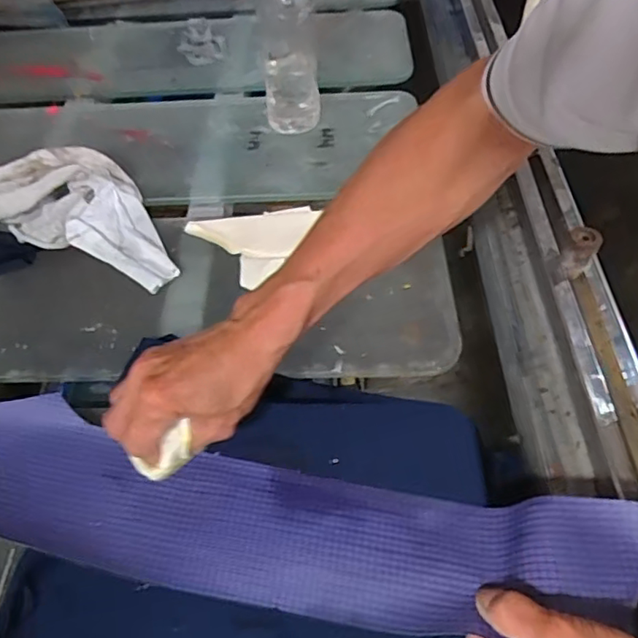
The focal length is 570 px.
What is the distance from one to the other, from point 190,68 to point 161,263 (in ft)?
1.205

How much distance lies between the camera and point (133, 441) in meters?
0.358

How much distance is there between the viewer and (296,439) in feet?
1.375

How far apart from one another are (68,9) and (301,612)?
95.1cm

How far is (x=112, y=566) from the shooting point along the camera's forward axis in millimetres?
361

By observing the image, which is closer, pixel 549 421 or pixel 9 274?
pixel 549 421

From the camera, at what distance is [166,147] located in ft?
2.148

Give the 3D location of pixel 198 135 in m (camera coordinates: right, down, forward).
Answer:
(-0.142, -0.215, 0.665)

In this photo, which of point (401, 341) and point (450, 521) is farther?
point (401, 341)

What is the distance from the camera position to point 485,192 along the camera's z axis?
0.376 m

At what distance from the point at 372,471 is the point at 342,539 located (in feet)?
0.179

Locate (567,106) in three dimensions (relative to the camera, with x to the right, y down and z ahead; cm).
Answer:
(12.1, -10.3, 28.3)

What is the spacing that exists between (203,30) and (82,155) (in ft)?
0.985

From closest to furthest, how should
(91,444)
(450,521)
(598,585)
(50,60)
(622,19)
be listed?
(622,19) → (598,585) → (450,521) → (91,444) → (50,60)

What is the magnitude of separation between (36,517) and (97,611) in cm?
7.7

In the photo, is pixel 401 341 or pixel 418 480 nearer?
pixel 418 480

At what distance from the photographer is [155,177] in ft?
2.035

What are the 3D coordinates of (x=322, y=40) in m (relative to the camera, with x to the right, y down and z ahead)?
(0.004, -0.368, 0.757)

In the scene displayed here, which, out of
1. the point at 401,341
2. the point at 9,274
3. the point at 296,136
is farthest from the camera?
the point at 296,136

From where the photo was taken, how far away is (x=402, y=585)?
354mm

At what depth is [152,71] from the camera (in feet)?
2.504

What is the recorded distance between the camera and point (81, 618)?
0.340 metres

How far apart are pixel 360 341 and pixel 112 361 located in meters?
0.211
